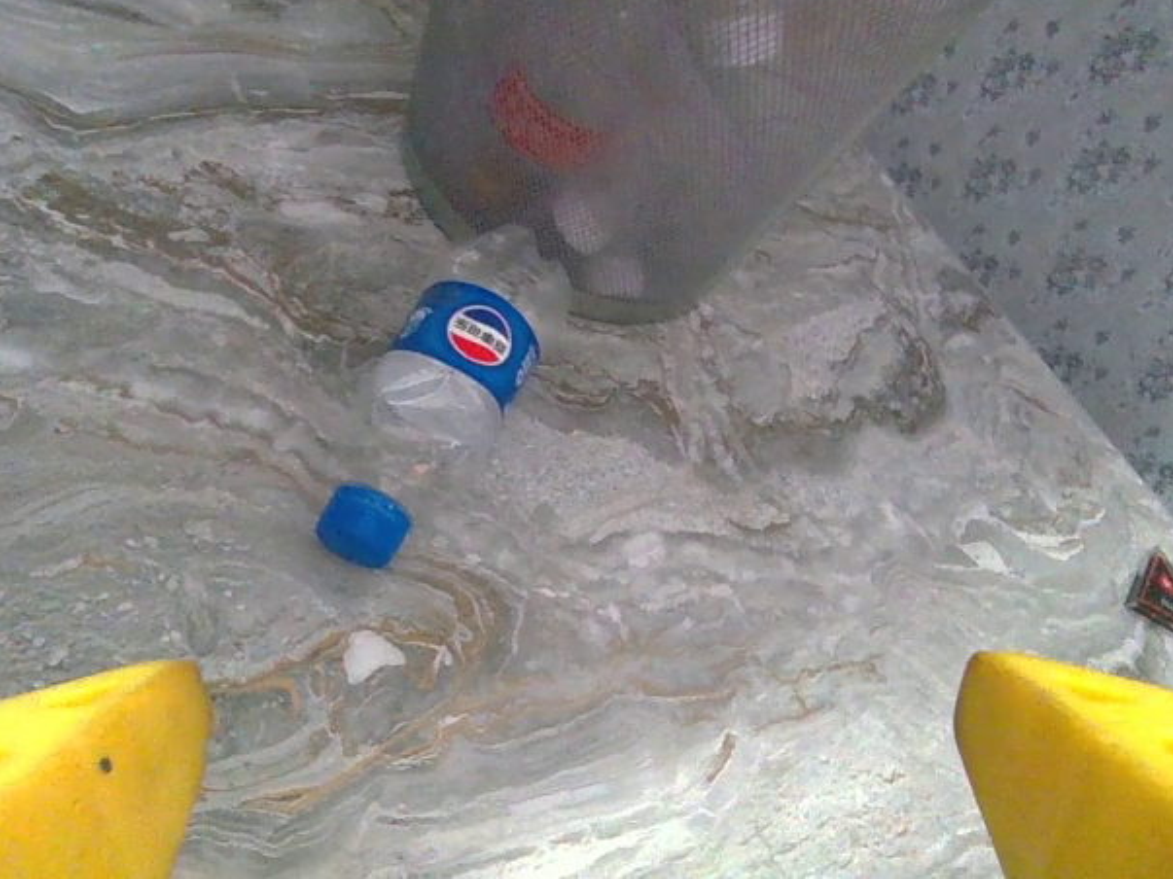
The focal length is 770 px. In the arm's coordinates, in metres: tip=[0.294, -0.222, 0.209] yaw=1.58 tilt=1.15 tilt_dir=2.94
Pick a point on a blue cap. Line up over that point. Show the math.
Blue cap: pixel (366, 524)
Spot straight below the gripper: (318, 877)
Offset right in the picture ≈ -0.010 m (measured in the arm's xy plane; from this camera angle, the point appears right of the landing spot)
Offset up in the picture ≈ 0.104 m
Picture right, in the arm's axes = (cos(yaw), sin(yaw)) = (cos(1.58), sin(1.58)) = (-0.009, 1.000)
Picture up, in the arm's axes = (-sin(yaw), cos(yaw)) = (-1.000, -0.009)
Move = offset right * picture right + offset up * picture up = -0.010 * (-0.009, 1.000) + 0.104 * (-1.000, -0.009) = (-0.104, -0.011) m
New position = tip + move = (0.294, -0.222) + (-0.104, -0.011) = (0.190, -0.233) m
Length of the move = sqrt((-0.104)^2 + (-0.011)^2) = 0.105 m
Lined up before moving (within 0.02 m)? 0.105 >= 0.02, so no
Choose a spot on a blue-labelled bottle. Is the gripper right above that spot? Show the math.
Blue-labelled bottle: pixel (491, 310)
Spot straight below the gripper: (318, 877)
Offset right in the picture ≈ 0.020 m
Offset up in the picture ≈ 0.193 m
Picture right, in the arm's axes = (cos(yaw), sin(yaw)) = (cos(1.58), sin(1.58)) = (-0.009, 1.000)
Picture up, in the arm's axes = (-sin(yaw), cos(yaw)) = (-1.000, -0.009)
Move = offset right * picture right + offset up * picture up = 0.020 * (-0.009, 1.000) + 0.193 * (-1.000, -0.009) = (-0.193, 0.018) m
New position = tip + move = (0.294, -0.222) + (-0.193, 0.018) = (0.101, -0.204) m
Length of the move = sqrt((-0.193)^2 + 0.018^2) = 0.194 m
Lined up (within 0.02 m)? 0.194 >= 0.02, so no
